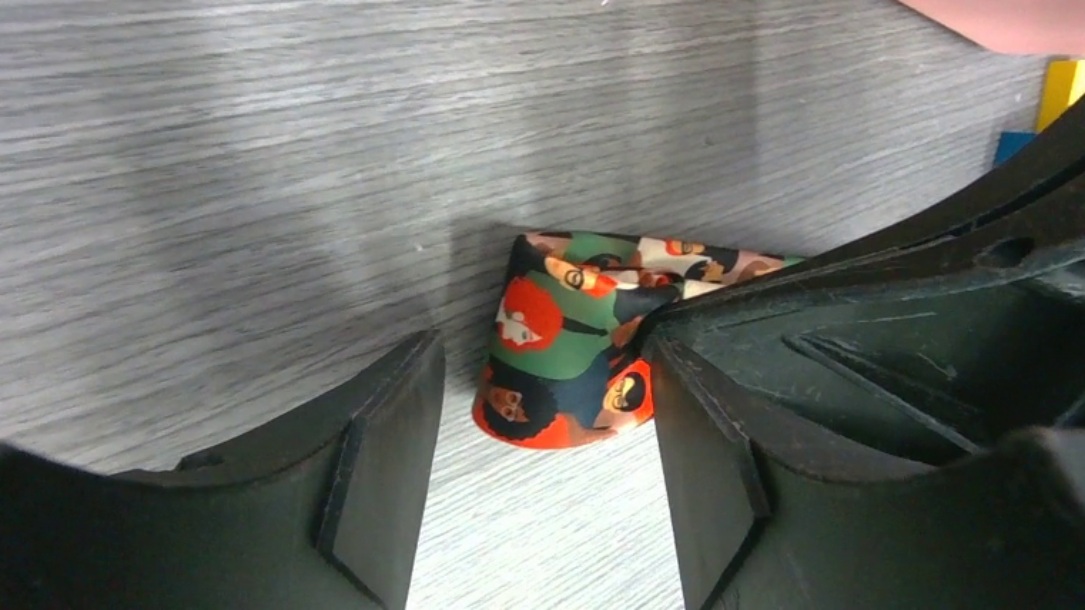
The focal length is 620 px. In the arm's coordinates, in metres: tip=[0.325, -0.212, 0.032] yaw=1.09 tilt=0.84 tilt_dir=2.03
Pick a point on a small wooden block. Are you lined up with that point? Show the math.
Small wooden block: pixel (1072, 74)
Where the gripper would land if it went straight down: (542, 344)
Error right in the image ≈ 0.308 m
Error up in the image ≈ 0.076 m
Image right, in the arm's axes = (cos(yaw), sin(yaw)) = (cos(1.09), sin(1.09)) = (0.462, 0.887)
Image up, in the arm's axes = (-sin(yaw), cos(yaw)) = (-0.887, 0.462)
Move = error right × image right + error up × image up = 0.308 × (0.462, 0.887) + 0.076 × (-0.887, 0.462) = (0.075, 0.308) m
Goal = tip + move = (0.325, -0.212) + (0.075, 0.308) = (0.400, 0.096) m
Length of the move = √(0.075² + 0.308²) = 0.317 m
Lined up (within 0.02 m)? 0.317 ≥ 0.02, so no
